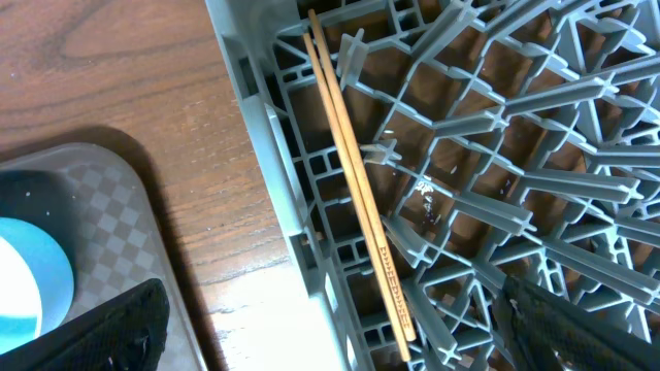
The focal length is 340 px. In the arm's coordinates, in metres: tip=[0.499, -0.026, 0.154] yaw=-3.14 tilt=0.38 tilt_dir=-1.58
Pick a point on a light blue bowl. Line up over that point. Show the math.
Light blue bowl: pixel (35, 267)
Spot straight below the gripper: (326, 222)
Gap right in the image: about -0.191 m
Gap up in the image: about -0.028 m
Image right, in the arm's axes = (cos(yaw), sin(yaw)) = (cos(-3.14), sin(-3.14)) = (-1.000, -0.002)
Image up, in the arm's axes = (-sin(yaw), cos(yaw)) = (0.002, -1.000)
Move = gap right * image right + gap up * image up = -0.191 * (-1.000, -0.002) + (-0.028) * (0.002, -1.000) = (0.191, 0.028) m
Goal = tip + move = (0.499, -0.026) + (0.191, 0.028) = (0.690, 0.002) m
Distance to move = sqrt(0.191^2 + 0.028^2) = 0.193 m
Lined up to begin with (within 0.02 m)? 0.193 >= 0.02, so no
